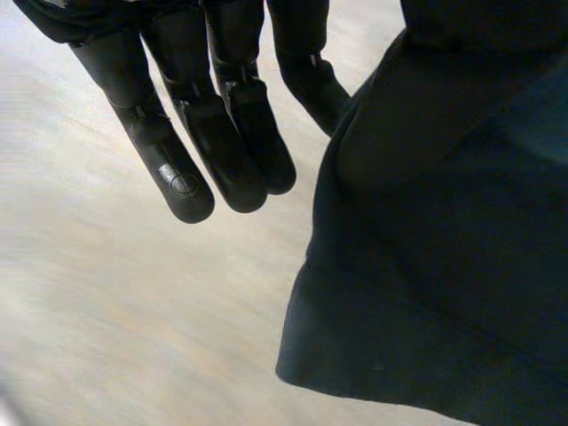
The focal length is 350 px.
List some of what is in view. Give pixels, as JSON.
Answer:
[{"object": "garment", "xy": [444, 265]}]

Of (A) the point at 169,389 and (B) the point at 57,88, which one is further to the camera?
(B) the point at 57,88

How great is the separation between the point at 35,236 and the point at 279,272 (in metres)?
0.435

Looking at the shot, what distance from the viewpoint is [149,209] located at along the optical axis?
596mm

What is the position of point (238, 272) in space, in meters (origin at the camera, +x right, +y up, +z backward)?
(-0.075, -0.090, -0.560)

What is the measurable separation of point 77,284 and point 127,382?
0.597 ft

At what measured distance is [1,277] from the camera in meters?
0.598

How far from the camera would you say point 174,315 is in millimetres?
557

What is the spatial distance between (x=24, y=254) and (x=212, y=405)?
16.40 inches

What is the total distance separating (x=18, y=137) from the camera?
0.649m

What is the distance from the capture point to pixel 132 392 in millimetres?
541

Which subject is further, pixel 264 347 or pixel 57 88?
pixel 57 88

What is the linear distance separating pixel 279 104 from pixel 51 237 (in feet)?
1.512

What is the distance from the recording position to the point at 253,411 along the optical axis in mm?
519

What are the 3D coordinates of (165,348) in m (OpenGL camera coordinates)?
(-0.189, -0.210, -0.549)

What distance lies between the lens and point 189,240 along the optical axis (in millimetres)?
578

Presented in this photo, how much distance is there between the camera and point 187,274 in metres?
0.568
